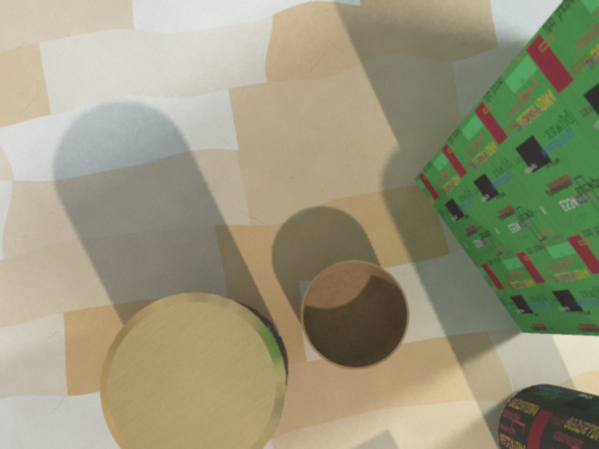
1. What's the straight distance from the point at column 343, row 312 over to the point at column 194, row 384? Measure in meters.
0.130
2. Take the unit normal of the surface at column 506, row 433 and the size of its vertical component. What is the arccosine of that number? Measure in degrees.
90
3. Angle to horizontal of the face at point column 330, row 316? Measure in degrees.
0
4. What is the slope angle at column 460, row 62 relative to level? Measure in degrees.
0
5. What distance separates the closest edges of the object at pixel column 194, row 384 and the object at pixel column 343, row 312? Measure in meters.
0.012
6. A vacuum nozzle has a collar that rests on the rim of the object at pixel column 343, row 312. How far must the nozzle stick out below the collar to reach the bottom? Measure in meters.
0.030
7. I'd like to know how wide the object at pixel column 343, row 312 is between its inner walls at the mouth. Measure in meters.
0.053
